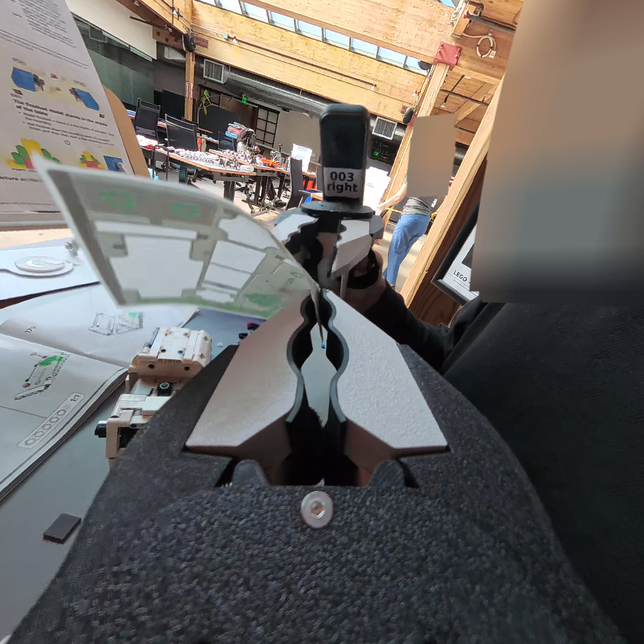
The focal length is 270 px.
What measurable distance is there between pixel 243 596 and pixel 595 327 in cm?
27.2

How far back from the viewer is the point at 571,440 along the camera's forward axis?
18.9 centimetres

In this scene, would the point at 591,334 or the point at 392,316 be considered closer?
the point at 591,334

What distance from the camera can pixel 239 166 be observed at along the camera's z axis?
12.335ft

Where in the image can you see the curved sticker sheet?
(181, 239)

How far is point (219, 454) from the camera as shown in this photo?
0.063 metres

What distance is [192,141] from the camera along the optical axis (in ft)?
12.324

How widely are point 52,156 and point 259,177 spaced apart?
496.5 centimetres

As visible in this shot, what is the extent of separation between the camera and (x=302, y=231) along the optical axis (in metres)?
0.225

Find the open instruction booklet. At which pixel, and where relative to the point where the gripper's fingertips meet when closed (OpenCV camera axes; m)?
(45,376), offset (-0.312, 0.076, 0.152)

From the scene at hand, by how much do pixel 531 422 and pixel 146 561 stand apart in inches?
10.34

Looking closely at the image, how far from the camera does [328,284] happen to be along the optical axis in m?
0.264

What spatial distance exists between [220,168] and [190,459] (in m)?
3.653

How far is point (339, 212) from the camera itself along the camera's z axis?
0.252m

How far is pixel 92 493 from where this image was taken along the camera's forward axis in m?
0.242

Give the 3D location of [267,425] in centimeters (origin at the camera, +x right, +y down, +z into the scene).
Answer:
(-1.4, 2.6, 6.8)

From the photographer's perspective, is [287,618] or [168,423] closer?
[287,618]

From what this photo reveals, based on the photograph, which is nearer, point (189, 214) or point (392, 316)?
point (189, 214)

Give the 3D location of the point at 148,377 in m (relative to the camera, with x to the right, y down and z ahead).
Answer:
(-0.175, 0.056, 0.273)
